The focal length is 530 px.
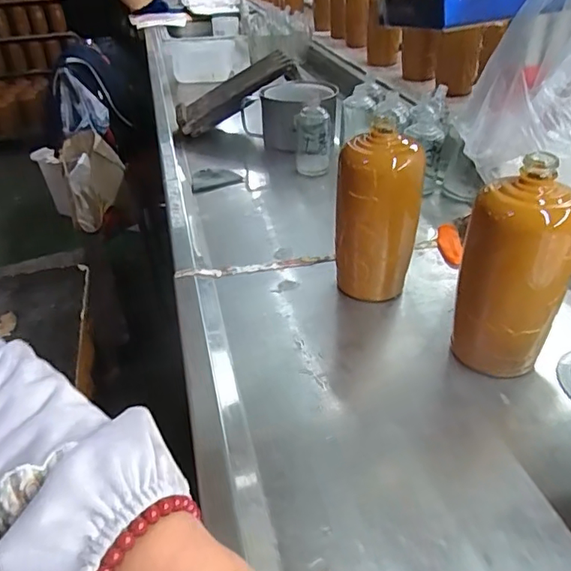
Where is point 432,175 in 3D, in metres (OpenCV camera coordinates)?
(0.219, -0.165, 0.788)

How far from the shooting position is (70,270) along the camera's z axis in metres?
0.953

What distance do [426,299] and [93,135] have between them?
997 mm

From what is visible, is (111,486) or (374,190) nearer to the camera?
(111,486)

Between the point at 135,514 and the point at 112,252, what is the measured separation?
5.735 ft

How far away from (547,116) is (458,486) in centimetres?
31.0

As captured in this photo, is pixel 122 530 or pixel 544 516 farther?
pixel 544 516

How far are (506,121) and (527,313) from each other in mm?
169

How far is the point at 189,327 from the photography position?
1.998ft

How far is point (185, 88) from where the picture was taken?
135.5 cm

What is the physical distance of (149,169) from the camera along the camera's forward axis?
57.58 inches

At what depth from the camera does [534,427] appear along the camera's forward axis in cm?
43.2

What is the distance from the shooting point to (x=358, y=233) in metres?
0.529

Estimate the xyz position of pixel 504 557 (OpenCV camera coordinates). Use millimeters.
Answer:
(140, 175, 342)

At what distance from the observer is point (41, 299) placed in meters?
0.902

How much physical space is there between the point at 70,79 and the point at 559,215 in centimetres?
114.7

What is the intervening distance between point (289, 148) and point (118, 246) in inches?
44.00

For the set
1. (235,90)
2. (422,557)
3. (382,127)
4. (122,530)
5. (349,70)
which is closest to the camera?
(122,530)

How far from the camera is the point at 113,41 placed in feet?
7.984

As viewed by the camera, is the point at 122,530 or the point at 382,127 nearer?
the point at 122,530

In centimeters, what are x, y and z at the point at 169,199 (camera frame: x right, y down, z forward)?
(-17.0, -12.6, 76.7)

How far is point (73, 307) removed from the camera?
86.3 cm

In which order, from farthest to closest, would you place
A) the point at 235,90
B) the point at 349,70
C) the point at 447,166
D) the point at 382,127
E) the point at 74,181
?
the point at 349,70
the point at 74,181
the point at 235,90
the point at 447,166
the point at 382,127
